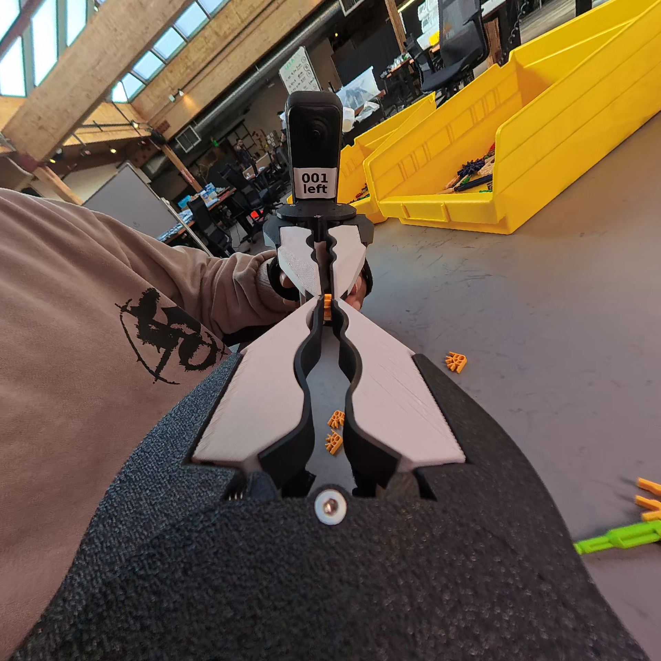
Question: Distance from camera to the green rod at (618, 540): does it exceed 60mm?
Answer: yes

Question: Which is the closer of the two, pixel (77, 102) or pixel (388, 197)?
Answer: Should be pixel (388, 197).

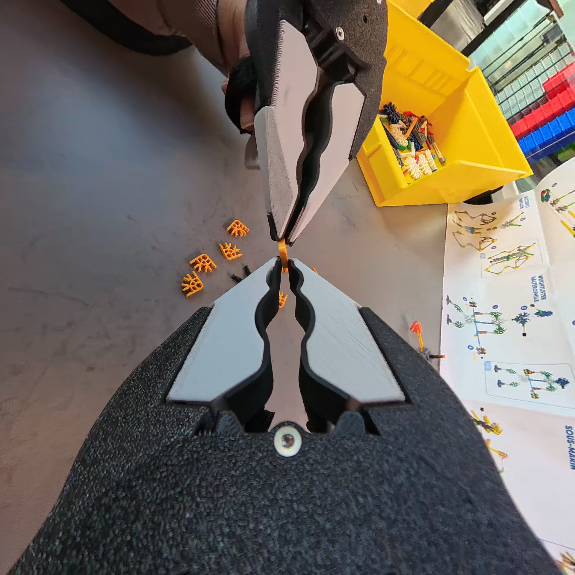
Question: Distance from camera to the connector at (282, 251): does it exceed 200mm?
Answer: no

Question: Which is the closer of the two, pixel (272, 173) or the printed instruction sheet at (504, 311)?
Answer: Should be pixel (272, 173).

